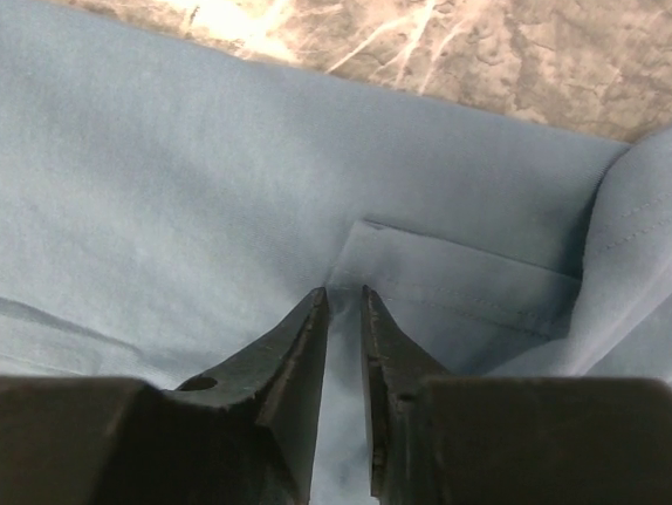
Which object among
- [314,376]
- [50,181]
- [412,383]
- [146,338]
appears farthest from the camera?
[146,338]

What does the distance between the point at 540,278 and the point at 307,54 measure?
0.349 ft

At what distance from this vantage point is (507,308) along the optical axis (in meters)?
0.161

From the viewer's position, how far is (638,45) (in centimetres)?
13.7

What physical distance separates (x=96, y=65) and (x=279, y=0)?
0.053 meters

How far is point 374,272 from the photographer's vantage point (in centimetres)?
15.3

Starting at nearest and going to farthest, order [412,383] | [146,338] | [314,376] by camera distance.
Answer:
[412,383], [314,376], [146,338]

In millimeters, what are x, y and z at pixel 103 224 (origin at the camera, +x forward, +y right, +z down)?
(145, -72, -9)

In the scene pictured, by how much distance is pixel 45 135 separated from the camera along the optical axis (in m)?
0.134

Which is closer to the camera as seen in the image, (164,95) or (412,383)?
(412,383)

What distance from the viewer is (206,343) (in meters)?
0.163

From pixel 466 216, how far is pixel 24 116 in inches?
5.30

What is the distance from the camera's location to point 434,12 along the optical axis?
0.427 ft

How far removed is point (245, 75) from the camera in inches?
5.13

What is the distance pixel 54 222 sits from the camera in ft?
0.473

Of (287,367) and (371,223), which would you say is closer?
(287,367)

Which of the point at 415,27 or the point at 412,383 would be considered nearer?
the point at 412,383

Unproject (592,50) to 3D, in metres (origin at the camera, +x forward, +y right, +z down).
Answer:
(0.137, 0.080, -0.063)

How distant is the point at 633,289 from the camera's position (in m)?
0.133

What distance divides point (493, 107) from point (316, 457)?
142 mm

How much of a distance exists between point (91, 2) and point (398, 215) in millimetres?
104

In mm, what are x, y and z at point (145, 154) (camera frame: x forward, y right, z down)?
(136, -55, -29)

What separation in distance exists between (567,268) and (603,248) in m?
0.023
